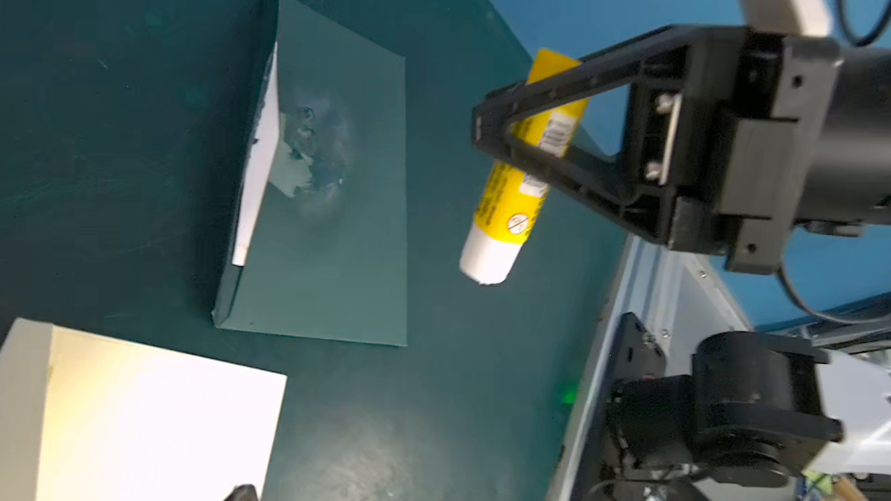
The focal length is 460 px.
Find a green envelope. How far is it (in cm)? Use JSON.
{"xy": [318, 280], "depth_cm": 26.3}
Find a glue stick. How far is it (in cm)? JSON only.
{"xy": [515, 191], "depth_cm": 18.8}
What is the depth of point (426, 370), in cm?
29.2
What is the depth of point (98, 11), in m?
0.23
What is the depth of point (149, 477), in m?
0.19
